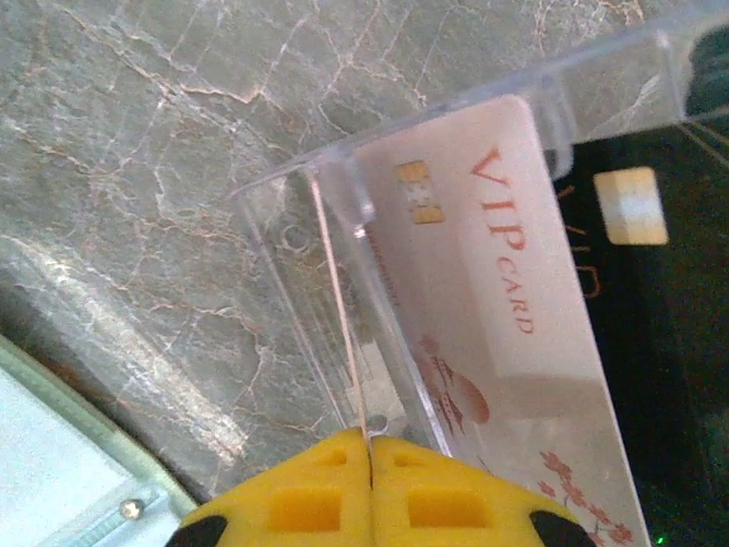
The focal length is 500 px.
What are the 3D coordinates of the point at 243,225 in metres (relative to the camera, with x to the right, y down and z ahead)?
(-0.033, -0.013, 0.134)

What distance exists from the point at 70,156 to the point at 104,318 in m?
0.044

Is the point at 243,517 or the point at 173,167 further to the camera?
the point at 173,167

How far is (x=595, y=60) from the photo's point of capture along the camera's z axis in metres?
0.126

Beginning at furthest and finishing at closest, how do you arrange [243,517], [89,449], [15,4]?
[89,449]
[15,4]
[243,517]

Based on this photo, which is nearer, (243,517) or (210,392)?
(243,517)

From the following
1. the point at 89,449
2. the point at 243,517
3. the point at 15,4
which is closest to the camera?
the point at 243,517

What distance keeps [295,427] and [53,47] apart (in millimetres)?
119

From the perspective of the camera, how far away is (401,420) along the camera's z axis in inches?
5.57

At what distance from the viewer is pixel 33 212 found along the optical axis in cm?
12.9

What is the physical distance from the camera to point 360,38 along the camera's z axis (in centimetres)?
12.4

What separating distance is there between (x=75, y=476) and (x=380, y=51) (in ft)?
0.474

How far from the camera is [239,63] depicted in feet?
0.405

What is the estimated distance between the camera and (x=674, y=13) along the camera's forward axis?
4.99 inches

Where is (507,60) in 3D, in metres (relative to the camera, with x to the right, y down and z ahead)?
(0.037, -0.056, 0.127)

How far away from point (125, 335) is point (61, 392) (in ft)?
0.070

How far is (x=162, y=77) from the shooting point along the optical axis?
0.123 m

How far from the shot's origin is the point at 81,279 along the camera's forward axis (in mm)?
135

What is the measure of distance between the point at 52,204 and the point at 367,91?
0.087 metres

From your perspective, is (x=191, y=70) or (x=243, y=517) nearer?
(x=243, y=517)

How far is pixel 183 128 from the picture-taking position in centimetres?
12.7

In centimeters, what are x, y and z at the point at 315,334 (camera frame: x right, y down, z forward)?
(-1.4, 1.7, 14.3)

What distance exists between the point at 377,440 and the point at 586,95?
10.1 centimetres
